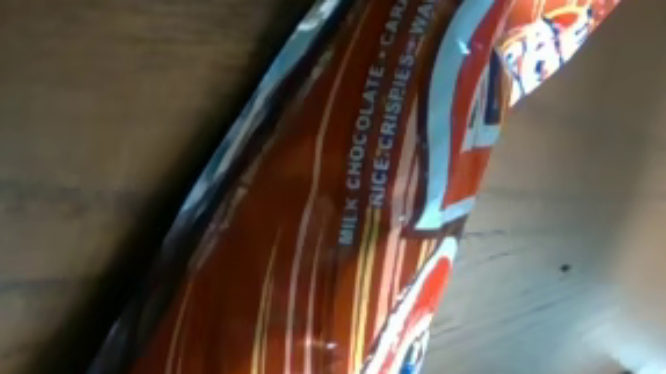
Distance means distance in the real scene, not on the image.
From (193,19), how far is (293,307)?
0.110ft

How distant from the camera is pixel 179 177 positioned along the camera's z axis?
93 mm

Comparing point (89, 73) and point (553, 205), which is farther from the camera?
point (553, 205)

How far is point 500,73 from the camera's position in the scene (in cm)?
9.5

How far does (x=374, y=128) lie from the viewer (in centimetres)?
8.6

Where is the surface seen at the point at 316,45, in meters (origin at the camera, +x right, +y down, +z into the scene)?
(-0.002, -0.017, 0.091)

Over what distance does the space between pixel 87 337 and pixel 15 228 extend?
22mm

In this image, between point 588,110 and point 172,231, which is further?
point 588,110

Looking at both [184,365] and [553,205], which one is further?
[553,205]

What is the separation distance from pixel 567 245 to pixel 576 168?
0.032 m

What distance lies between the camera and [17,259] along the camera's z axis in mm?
81

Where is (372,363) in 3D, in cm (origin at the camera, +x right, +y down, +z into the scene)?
(0.5, 2.1, 9.0)

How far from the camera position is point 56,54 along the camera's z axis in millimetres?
73

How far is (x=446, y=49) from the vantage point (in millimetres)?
87

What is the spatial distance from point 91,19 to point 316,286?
0.121 ft

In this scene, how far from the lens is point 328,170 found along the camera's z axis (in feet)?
0.281

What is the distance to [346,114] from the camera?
0.283 ft

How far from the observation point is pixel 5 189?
0.248 ft

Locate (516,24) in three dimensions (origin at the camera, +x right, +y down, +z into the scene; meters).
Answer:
(0.023, -0.021, 0.100)

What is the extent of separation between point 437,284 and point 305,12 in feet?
0.123
